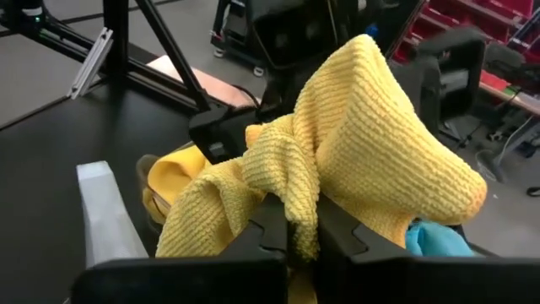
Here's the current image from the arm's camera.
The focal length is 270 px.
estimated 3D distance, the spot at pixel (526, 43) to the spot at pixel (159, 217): 435 cm.
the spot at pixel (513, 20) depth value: 303 cm.
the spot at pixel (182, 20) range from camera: 290 cm.
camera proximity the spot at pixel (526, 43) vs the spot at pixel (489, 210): The spot at pixel (489, 210).
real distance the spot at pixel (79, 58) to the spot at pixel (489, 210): 290 cm.
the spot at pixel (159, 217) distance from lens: 35 cm.
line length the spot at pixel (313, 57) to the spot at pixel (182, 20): 319 cm.
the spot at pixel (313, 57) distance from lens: 17 cm.
